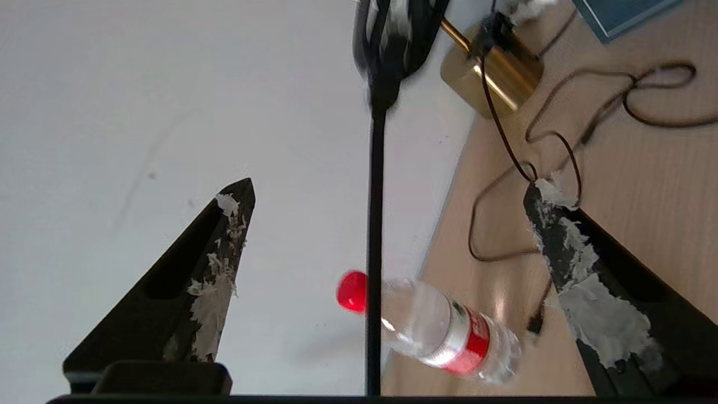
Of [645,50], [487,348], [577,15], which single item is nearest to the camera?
[487,348]

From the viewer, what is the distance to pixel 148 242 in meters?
0.381

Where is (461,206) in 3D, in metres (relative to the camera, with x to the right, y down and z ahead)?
(0.158, 0.000, 0.563)

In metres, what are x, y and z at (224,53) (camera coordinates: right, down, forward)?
(-0.164, -0.188, 0.443)

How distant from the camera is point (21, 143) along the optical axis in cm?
33.9

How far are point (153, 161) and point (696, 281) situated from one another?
0.519m

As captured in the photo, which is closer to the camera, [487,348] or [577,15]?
[487,348]

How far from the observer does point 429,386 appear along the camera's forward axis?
17.57 inches

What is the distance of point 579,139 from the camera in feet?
1.484

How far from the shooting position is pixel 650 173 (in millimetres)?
363

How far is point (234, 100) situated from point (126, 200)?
0.545 feet

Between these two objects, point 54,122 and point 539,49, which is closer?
point 54,122

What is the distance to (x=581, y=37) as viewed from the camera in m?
0.531

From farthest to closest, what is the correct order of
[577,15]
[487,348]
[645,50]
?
[577,15]
[645,50]
[487,348]

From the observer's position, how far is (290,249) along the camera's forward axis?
456mm

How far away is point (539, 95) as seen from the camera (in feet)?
1.790

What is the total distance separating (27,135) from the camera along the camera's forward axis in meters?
0.342

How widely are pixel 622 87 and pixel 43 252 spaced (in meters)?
0.650

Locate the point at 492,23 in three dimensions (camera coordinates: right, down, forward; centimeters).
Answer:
(20.2, -27.8, 54.9)

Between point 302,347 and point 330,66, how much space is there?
38.0 cm

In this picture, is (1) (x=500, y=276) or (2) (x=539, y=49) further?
(2) (x=539, y=49)

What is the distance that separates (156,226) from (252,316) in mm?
146

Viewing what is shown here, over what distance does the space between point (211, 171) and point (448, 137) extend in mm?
383
